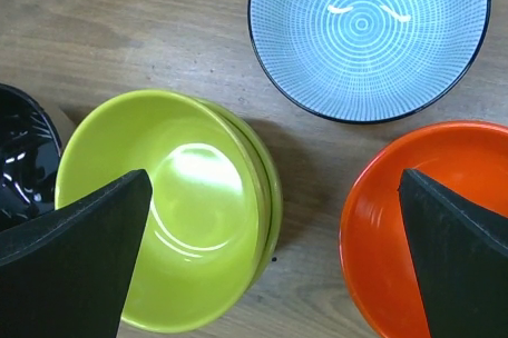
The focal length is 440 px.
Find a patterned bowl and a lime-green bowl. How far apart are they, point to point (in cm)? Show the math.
Patterned bowl: at (370, 1), depth ≈ 24.7 cm
Lime-green bowl: at (202, 251), depth ≈ 24.1 cm
Difference in the image plane ≈ 16.8 cm
Depth difference = 24.7 − 24.1 = 0.6 cm
Total distance = √(difference in the image plane² + depth difference²) = √(16.8² + 0.6²) = 16.8 cm
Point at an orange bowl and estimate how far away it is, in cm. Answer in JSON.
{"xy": [504, 170], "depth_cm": 21.2}
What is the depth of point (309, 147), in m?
0.266
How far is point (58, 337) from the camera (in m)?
0.092
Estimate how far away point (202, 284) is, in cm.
22.5
